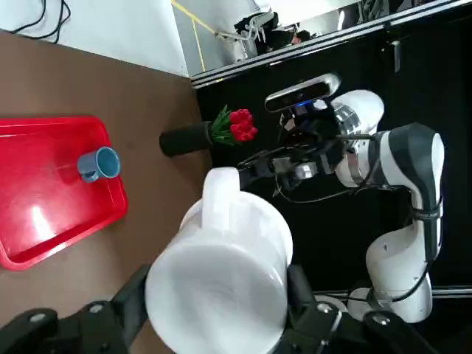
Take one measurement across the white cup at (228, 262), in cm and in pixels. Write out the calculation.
Physical size ≈ 5.6 cm
Opposite edges: (159, 256), (286, 268)
Size in the image = sqrt((286 - 159)^2 + (268 - 256)^2) = 128 px
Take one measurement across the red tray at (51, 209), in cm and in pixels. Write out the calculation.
Physical size ≈ 28.1 cm
Opposite edges: (63, 117), (63, 248)
Size in the image = 248 - 117 = 131 px
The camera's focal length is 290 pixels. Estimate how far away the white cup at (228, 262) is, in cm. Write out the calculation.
Distance from the camera = focal length * physical size / size in the image = 290 * 5.6 / 128 = 12.7 cm
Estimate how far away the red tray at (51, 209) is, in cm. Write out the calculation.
Distance from the camera = focal length * physical size / size in the image = 290 * 28.1 / 131 = 62.2 cm
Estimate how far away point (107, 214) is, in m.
0.721
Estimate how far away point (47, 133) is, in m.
0.610
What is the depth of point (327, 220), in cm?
131.2
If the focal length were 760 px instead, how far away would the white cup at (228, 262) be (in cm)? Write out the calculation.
Distance from the camera = focal length * physical size / size in the image = 760 * 5.6 / 128 = 33.2 cm
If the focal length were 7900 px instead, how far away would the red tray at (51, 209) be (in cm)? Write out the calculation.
Distance from the camera = focal length * physical size / size in the image = 7900 * 28.1 / 131 = 1694.6 cm
